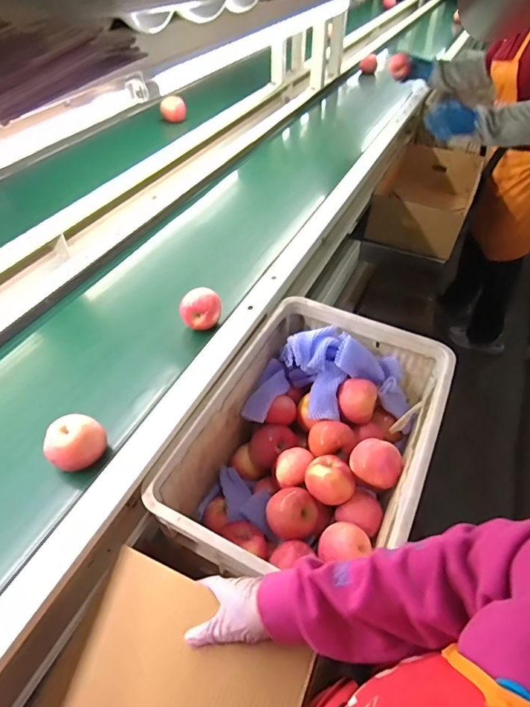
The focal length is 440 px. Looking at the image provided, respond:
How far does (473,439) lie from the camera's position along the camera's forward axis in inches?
73.51

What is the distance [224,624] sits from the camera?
465 millimetres

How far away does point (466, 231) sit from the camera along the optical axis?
1.77 meters

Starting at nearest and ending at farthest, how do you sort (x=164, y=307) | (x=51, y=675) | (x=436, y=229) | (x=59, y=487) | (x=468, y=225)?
(x=51, y=675), (x=59, y=487), (x=164, y=307), (x=436, y=229), (x=468, y=225)

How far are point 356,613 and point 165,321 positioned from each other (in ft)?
2.56

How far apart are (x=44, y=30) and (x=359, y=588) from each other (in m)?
0.62

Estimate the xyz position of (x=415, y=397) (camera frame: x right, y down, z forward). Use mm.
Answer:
(314, 92, 906)

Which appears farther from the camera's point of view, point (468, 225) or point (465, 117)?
point (468, 225)

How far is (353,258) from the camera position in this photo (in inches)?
60.46

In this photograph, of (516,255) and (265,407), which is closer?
(265,407)

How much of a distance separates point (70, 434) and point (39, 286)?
58.2cm

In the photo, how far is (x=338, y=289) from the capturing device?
144.4cm

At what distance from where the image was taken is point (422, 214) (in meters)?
1.37

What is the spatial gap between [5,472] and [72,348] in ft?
0.87

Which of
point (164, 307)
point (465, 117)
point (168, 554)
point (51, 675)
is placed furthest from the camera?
point (465, 117)

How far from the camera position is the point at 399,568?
38.3cm

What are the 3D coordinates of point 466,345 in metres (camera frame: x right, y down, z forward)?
(0.887, -0.034, 1.924)

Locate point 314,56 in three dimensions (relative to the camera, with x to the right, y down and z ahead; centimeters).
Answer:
(20.2, -121.1, 178.7)

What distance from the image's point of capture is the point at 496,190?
5.027ft

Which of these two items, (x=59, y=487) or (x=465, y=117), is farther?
(x=465, y=117)

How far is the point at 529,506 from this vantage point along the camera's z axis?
1745mm

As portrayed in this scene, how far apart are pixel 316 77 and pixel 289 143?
371mm

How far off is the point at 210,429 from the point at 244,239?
1.996 ft
